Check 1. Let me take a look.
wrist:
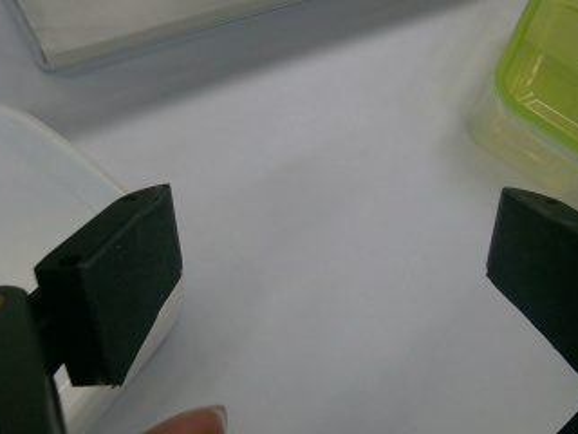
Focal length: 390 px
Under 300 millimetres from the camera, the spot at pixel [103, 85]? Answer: Yes.
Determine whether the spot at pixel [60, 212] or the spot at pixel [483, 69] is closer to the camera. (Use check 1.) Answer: spot at pixel [60, 212]
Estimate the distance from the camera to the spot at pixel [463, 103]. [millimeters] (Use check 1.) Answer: 276
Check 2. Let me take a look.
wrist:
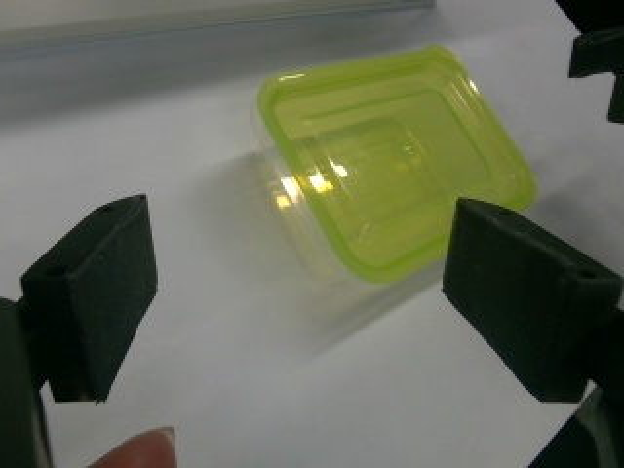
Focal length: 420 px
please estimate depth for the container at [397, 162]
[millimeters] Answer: 278
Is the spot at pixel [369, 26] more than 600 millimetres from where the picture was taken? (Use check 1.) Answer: No.
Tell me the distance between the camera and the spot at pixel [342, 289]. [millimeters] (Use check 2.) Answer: 231
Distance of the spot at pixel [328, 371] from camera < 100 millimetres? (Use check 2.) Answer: No.
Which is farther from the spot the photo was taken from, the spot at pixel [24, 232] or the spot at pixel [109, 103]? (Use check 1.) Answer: spot at pixel [109, 103]
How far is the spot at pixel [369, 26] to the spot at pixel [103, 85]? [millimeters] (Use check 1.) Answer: 187
